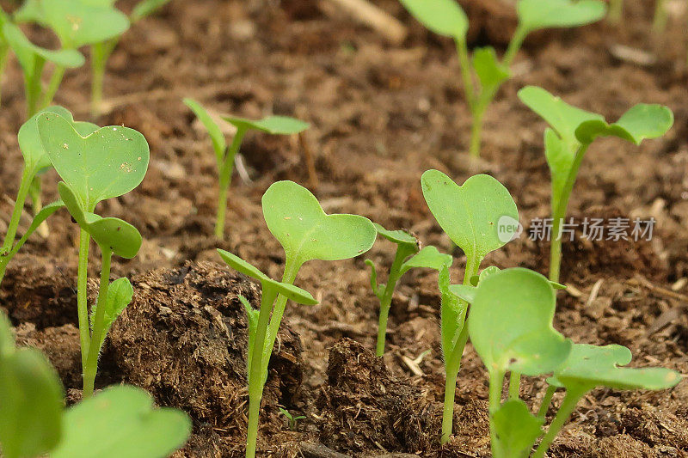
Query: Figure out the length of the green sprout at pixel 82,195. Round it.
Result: 5 centimeters
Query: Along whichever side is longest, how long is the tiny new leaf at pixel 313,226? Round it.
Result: 2 centimeters
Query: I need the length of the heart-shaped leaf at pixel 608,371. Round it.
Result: 2 centimeters
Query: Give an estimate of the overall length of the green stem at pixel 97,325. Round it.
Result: 3 centimeters
